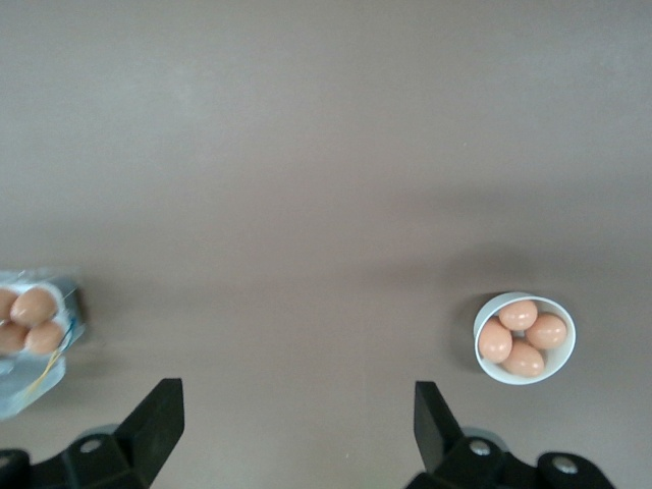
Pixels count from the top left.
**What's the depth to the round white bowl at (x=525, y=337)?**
0.498 meters.

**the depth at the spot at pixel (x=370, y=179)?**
0.471 meters.

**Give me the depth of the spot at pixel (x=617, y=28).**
0.417 meters.

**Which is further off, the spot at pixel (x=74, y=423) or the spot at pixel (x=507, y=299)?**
The spot at pixel (x=74, y=423).

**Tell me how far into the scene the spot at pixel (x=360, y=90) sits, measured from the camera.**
0.444 meters.

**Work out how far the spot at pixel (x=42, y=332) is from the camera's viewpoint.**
0.487 meters.

